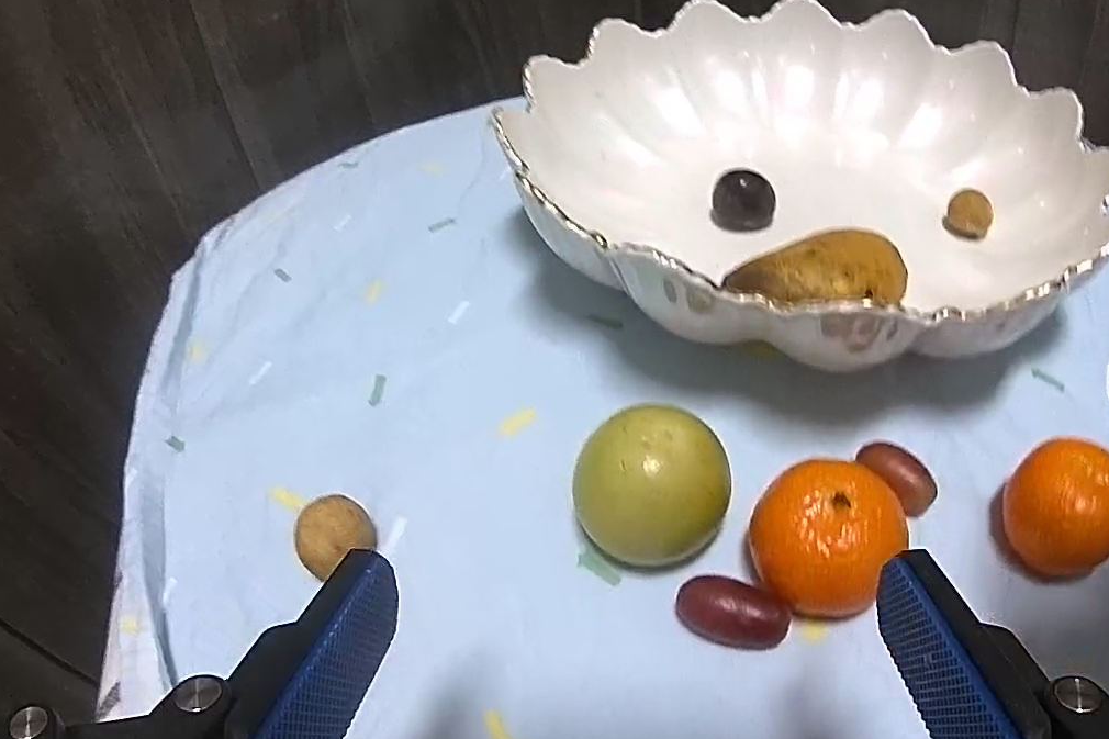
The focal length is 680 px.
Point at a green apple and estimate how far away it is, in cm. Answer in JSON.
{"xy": [651, 470], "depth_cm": 18.2}
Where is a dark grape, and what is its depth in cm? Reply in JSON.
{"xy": [745, 199], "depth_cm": 28.9}
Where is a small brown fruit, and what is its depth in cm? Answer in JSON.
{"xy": [970, 212], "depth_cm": 28.0}
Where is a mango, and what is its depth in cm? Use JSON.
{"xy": [821, 270], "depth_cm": 21.8}
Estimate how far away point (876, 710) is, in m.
0.164
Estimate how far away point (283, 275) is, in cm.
31.4
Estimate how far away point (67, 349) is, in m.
0.337
